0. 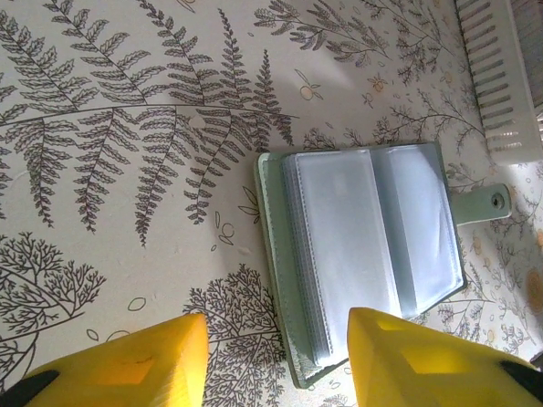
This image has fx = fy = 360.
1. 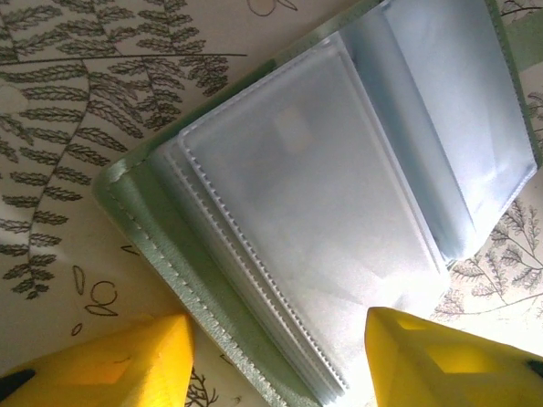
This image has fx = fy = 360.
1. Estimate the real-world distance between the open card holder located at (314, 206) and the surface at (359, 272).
0.026 m
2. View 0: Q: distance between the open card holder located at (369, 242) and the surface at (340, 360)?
0.059 m
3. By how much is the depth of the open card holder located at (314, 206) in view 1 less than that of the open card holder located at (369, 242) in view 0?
0.084 m
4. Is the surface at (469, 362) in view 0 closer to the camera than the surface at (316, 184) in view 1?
Yes
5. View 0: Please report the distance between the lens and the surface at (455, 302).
0.243 m
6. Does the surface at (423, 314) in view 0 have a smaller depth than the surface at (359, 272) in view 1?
No
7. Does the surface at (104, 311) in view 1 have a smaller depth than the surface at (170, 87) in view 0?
Yes
